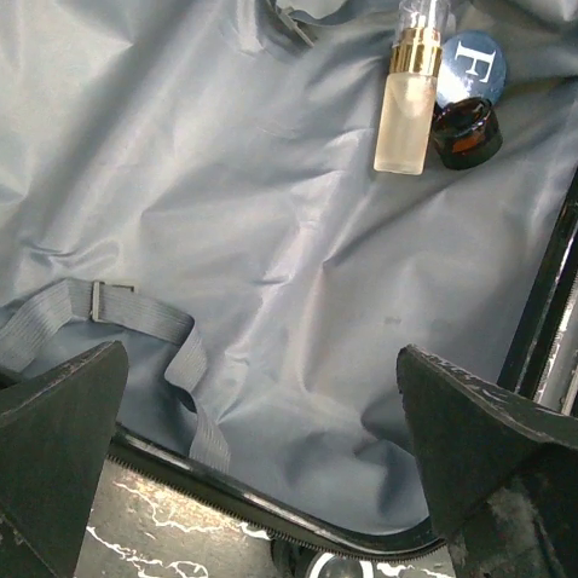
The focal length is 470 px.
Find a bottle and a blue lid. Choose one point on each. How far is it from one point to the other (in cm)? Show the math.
Bottle: pixel (412, 79), depth ≈ 33.5 cm
Blue lid: pixel (474, 69), depth ≈ 35.9 cm
Difference in the image plane ≈ 5.8 cm
Depth difference = 35.9 − 33.5 = 2.4 cm
Total distance = √(difference in the image plane² + depth difference²) = √(5.8² + 2.4²) = 6.3 cm
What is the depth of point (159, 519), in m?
0.315
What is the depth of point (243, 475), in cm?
24.3
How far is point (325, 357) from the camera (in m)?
0.334
